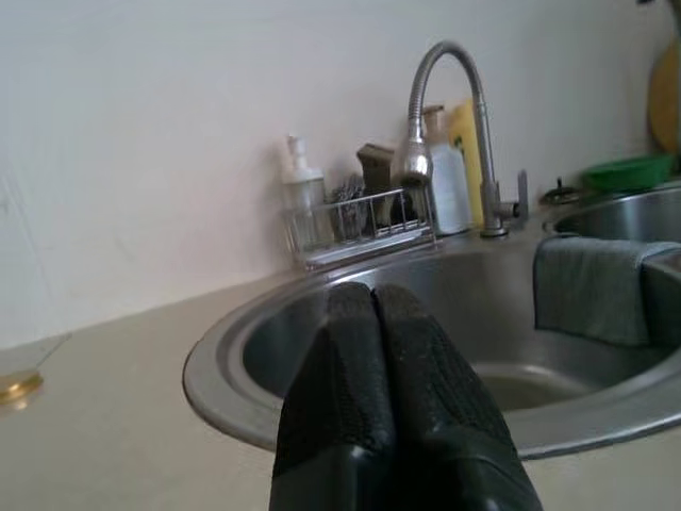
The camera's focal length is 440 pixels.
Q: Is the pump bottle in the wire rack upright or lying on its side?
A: Upright
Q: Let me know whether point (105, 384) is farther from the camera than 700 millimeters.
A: nope
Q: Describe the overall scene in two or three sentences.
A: A pale counter against a white wall holds a round metal sink, with part of a second basin at the right and a curved tap between them. A wire rack with a pump bottle and other items stands behind the sink, and a grey cloth hangs at its right side. Dark gripper fingers reach in from the bottom, and a green bowl sits in the background.
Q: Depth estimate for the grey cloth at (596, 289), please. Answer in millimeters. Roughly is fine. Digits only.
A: 435
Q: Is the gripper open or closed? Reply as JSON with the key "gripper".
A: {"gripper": "closed"}
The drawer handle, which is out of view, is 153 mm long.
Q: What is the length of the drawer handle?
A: 153 mm
